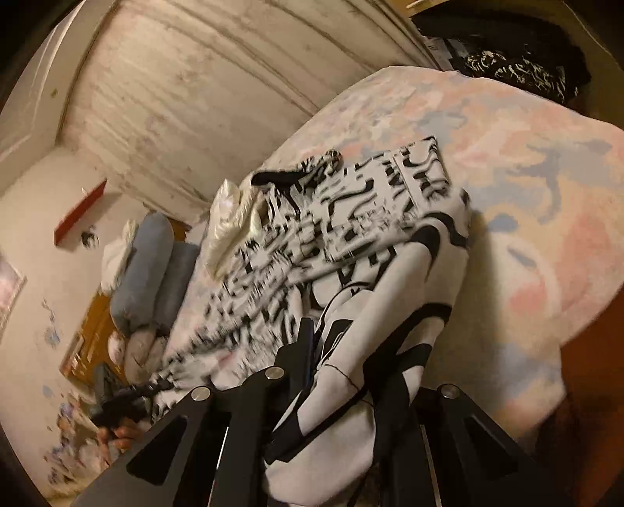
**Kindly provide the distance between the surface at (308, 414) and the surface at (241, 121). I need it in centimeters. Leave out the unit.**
189.2

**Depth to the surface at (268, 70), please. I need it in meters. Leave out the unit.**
1.239

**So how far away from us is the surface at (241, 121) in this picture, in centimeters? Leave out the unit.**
150.9

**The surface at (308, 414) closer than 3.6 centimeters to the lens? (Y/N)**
N

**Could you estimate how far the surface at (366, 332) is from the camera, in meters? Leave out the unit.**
0.082

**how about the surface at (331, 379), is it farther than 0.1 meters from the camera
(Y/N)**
N

